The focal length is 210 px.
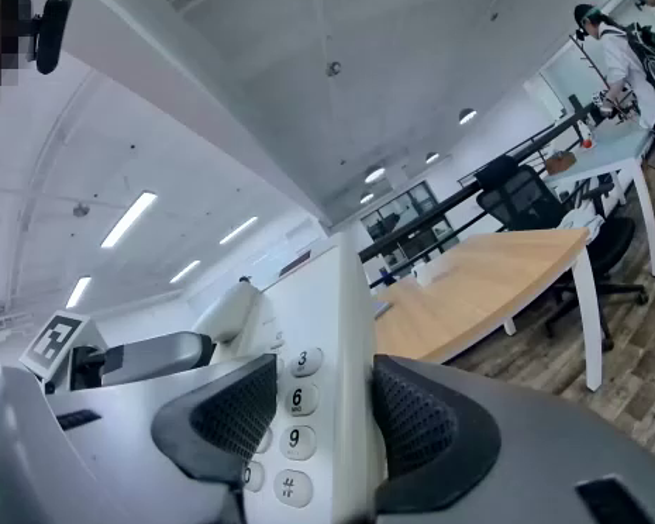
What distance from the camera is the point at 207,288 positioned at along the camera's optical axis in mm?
5161

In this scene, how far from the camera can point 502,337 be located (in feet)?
3.829

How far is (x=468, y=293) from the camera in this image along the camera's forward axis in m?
0.632

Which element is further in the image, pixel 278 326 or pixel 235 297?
pixel 235 297

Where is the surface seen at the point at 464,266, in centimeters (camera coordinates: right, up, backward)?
(59.6, -2.7, -83.7)

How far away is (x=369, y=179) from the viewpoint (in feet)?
14.890

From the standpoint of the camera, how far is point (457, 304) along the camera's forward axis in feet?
2.027

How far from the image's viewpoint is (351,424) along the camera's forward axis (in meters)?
0.074

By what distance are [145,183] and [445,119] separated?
6565 mm

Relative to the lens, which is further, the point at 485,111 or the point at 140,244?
the point at 485,111

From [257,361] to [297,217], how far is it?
5693 millimetres

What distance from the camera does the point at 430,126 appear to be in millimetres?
4506

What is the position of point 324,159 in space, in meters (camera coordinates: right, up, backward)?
(-0.064, 2.173, -4.239)

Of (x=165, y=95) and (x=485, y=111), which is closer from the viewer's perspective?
(x=165, y=95)

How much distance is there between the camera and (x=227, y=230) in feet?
16.551

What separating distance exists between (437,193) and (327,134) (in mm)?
4300

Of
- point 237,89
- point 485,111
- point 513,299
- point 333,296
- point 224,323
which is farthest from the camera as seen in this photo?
point 485,111

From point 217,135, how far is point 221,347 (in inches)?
60.89

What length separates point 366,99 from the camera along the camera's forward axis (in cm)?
306.9

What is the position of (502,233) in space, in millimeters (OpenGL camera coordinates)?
(859, 133, -867)

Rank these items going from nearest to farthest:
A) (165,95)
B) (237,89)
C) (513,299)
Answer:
(513,299) < (165,95) < (237,89)

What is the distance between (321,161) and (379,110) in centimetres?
154.9

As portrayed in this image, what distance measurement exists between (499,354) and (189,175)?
14.313 feet
